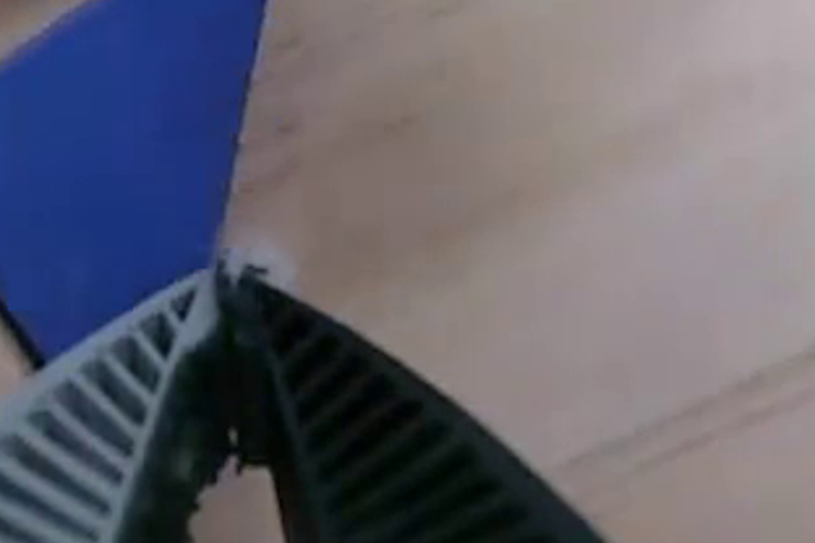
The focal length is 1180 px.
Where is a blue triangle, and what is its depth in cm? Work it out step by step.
Location: (105, 131)
Edge pixels: (80, 6), (223, 214)
Span in the image = √((223 - 80)² + (214 - 6)²) = 252 px
Real span ≈ 2.7 cm
Distance from the camera = focal length × real span / span in the image = 1180 × 2.7 / 252 = 12.6 cm
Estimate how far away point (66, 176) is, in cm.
12.4
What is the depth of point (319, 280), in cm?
13.0
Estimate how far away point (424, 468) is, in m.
0.10
